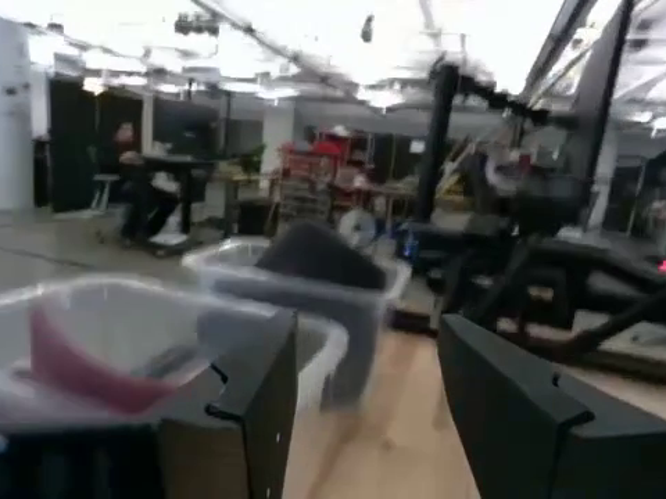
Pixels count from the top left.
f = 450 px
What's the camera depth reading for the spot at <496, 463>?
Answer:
About 3.1 inches.
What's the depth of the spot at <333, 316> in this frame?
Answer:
About 19.1 inches.
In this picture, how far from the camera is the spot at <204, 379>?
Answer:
About 2.7 inches.
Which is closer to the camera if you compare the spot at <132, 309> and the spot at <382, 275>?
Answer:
The spot at <132, 309>.
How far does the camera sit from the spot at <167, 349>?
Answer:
About 18.2 inches.
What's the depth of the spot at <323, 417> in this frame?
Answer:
About 19.3 inches.
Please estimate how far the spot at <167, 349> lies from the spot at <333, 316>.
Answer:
About 7.0 inches.
